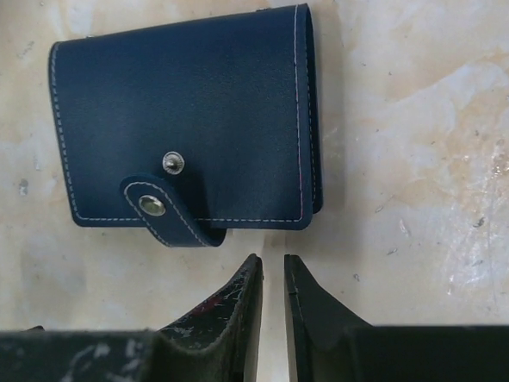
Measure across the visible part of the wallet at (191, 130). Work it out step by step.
Physical size ≈ 8.2 cm
Endpoints: (175, 23), (210, 246)
Apparent size = √((210 - 175)² + (246 - 23)²) = 226 px
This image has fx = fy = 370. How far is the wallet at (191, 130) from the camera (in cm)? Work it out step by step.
Depth = focal length × physical size / apparent size = 370 × 8.2 / 226 = 13.4 cm
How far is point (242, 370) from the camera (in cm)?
7.5
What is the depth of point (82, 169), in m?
0.15
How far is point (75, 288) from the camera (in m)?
0.19
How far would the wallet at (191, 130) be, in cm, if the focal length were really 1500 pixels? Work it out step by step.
Depth = focal length × physical size / apparent size = 1500 × 8.2 / 226 = 54.4 cm
